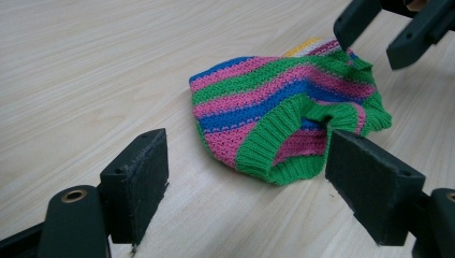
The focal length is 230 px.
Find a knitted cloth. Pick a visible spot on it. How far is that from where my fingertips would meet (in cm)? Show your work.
Where the fingertips would meet: pixel (248, 142), depth ≈ 11.2 cm
Knitted cloth: pixel (272, 102), depth ≈ 16.8 cm
Ahead = object depth - fingertip depth = 16.8 - 11.2 = 5.6 cm
Right of the fingertips ≈ 2.2 cm
Down from the fingertips ≈ -2.5 cm
Distance = √(ahead² + right² + down²) = √(5.6² + 2.2² + (-2.5)²) = 6.5 cm
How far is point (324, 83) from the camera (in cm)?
18.3
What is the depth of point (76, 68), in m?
0.239
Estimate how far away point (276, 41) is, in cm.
30.2
